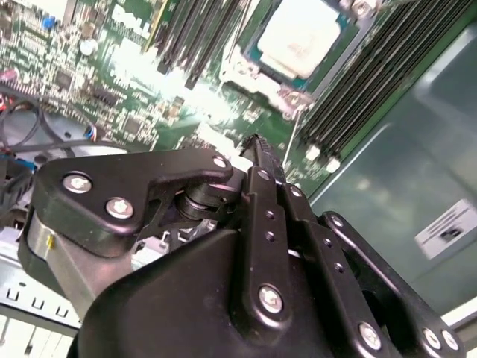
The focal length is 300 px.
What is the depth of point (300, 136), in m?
0.238
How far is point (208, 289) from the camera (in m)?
0.069
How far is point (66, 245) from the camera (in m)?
0.070
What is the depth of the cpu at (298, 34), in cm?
19.7
